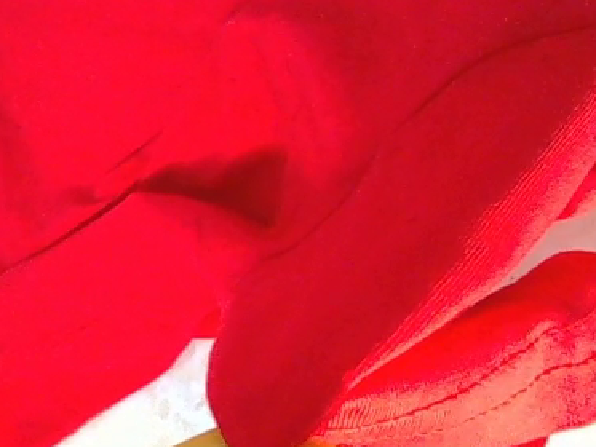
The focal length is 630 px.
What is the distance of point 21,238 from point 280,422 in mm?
335

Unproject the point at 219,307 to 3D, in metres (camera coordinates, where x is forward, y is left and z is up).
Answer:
(0.295, 0.037, -0.040)

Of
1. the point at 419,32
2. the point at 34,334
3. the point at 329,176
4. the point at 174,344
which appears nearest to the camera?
the point at 419,32

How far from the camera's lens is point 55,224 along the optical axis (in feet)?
1.171

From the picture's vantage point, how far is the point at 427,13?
0.665ft

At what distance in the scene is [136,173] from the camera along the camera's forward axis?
1.045 ft

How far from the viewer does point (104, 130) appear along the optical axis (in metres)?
0.333

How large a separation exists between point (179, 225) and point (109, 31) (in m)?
0.118

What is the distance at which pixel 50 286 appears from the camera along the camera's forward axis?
35.5 centimetres

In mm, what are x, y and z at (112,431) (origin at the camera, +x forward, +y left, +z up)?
(354, 107, -121)

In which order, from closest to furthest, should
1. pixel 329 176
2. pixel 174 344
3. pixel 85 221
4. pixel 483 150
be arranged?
pixel 483 150
pixel 329 176
pixel 174 344
pixel 85 221

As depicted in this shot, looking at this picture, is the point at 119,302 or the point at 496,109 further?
the point at 119,302

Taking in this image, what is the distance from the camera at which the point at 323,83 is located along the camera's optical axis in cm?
22.6

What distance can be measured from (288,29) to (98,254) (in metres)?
0.168

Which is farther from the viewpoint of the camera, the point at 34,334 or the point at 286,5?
the point at 34,334

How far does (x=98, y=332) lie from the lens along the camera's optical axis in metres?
0.337

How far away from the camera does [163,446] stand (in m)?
0.330

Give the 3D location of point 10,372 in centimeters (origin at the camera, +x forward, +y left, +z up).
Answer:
(38.6, 18.4, -9.6)

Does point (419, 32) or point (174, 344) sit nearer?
point (419, 32)

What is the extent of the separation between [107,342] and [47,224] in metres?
0.083

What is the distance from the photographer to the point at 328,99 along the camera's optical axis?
22.6cm

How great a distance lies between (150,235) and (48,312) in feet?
0.329

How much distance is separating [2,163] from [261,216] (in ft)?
0.694
